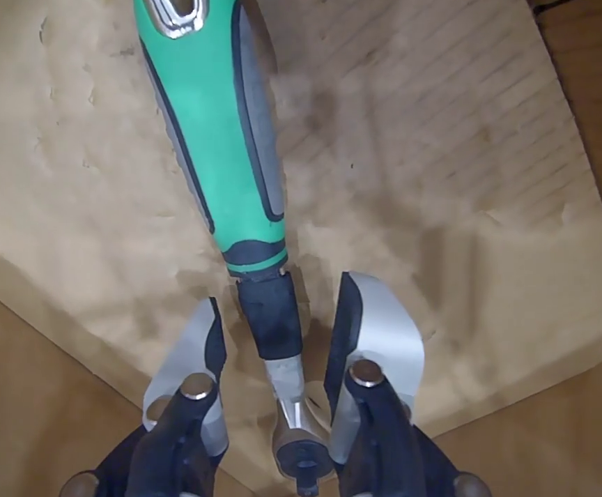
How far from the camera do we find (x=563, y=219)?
128 mm

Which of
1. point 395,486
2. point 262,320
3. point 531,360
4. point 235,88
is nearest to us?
point 395,486

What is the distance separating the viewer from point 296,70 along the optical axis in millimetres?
111

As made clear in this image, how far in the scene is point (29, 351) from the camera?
144mm

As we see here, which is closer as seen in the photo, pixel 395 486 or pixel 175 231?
pixel 395 486

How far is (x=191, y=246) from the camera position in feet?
0.444

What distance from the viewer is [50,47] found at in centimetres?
10.7

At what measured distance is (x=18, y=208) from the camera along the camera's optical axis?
5.04 inches

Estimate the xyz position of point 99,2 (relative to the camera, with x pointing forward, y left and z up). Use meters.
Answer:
(0.103, 0.061, 0.075)

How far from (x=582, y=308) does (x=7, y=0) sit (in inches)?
9.54

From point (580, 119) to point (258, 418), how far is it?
0.187 meters

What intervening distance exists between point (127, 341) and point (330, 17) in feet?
0.503

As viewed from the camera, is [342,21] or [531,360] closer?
[342,21]

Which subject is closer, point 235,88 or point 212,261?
point 235,88

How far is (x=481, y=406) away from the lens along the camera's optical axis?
16.7 centimetres

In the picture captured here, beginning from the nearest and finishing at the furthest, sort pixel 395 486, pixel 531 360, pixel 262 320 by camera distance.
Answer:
pixel 395 486, pixel 262 320, pixel 531 360

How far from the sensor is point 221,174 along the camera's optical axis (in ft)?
0.315

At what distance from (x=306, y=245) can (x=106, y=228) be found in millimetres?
79

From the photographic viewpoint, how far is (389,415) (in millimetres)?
74

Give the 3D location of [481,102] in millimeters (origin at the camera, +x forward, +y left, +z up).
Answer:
(113, -59, 47)

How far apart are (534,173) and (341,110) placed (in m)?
0.072

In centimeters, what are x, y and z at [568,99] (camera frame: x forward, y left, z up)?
(11.1, -8.7, 4.9)
